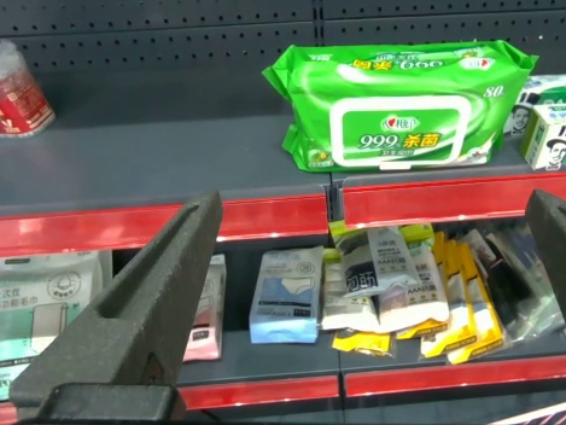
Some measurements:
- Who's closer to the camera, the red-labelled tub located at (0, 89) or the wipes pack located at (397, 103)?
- I'd say the wipes pack.
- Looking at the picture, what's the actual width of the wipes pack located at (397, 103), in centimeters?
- 9.4 centimeters or so.
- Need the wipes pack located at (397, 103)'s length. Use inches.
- I make the wipes pack located at (397, 103) about 6.1 inches.
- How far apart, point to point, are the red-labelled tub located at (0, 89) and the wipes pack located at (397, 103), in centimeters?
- About 39.6 centimeters.
